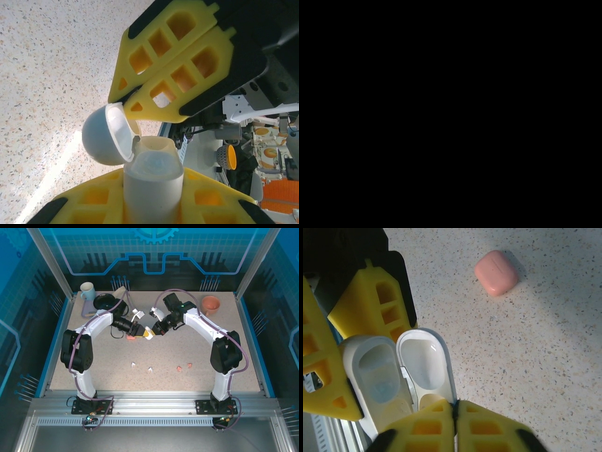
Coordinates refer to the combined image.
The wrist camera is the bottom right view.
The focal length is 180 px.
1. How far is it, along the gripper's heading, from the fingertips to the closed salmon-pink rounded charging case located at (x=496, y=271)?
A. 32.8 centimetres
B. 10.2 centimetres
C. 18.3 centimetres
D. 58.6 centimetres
C.
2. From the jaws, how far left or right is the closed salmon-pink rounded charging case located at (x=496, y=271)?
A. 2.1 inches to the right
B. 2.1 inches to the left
A.
